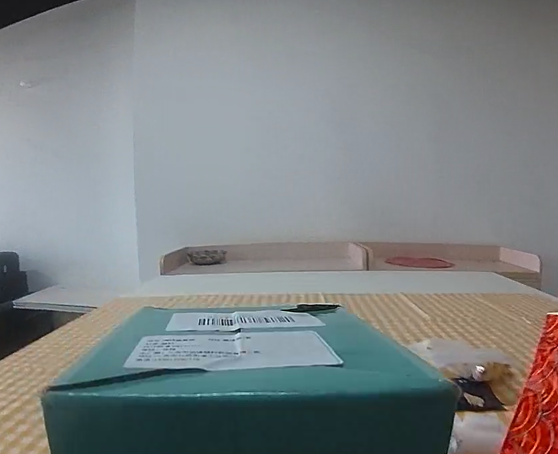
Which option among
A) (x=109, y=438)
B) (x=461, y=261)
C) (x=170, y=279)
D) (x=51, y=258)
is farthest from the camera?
(x=51, y=258)

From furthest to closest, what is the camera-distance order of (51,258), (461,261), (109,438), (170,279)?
1. (51,258)
2. (461,261)
3. (170,279)
4. (109,438)

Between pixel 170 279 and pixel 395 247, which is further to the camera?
pixel 395 247

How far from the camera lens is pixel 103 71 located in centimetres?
225.7

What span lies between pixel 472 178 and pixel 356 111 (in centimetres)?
65.2

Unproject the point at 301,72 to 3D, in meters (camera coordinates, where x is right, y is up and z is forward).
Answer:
(0.117, 0.763, 1.918)

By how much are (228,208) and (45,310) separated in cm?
110.1

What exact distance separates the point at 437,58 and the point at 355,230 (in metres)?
1.00

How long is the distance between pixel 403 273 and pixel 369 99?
0.96 m

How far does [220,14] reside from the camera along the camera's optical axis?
192.7 centimetres

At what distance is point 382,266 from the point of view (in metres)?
1.64

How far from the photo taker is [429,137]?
189.5cm

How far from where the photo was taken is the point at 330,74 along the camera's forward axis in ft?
6.27

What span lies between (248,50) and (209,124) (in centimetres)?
42.9

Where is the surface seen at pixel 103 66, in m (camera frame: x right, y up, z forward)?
(-1.037, 1.045, 2.256)

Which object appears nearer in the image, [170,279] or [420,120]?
[170,279]

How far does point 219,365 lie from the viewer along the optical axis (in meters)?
0.08

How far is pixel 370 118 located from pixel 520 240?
3.232 ft

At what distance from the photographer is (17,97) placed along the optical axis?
2.29 m

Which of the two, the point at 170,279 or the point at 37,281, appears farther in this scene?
the point at 37,281

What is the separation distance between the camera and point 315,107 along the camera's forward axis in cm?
192.1

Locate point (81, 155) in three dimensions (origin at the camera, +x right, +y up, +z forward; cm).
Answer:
(-116.9, 48.2, 227.6)

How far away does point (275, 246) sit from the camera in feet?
6.33
